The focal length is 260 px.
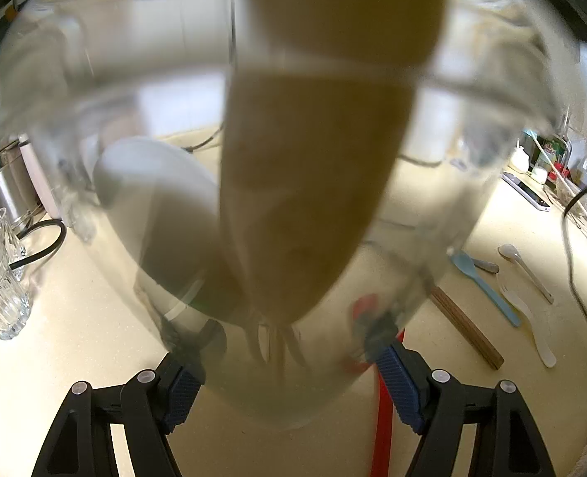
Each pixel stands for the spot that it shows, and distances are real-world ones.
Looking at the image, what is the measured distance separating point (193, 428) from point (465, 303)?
217 millimetres

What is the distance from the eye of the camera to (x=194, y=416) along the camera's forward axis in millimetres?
107

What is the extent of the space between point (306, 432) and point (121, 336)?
0.452ft

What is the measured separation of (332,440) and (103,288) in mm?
206

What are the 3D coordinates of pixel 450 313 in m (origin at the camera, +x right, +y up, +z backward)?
(0.122, -0.057, -0.165)

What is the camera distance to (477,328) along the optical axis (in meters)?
0.153

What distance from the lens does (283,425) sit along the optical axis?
10.9 centimetres

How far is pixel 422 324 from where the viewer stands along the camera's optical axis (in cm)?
16.0

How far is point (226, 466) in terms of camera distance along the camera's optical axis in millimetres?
87

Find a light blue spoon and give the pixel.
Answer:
(484, 286)

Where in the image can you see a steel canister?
(0, 182)

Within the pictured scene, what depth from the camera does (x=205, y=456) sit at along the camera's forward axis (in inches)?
3.55

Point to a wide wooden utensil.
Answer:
[307,182]

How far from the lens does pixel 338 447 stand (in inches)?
3.88

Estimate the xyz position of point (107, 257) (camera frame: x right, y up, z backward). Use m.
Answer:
(-0.182, -0.015, -0.201)

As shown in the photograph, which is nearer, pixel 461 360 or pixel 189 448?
pixel 189 448

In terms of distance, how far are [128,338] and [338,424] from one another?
0.479 ft

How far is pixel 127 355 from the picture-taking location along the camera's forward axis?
0.130 metres

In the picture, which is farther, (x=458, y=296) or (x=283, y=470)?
(x=458, y=296)

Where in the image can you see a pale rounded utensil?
(154,207)

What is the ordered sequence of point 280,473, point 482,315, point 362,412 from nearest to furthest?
point 280,473 < point 362,412 < point 482,315
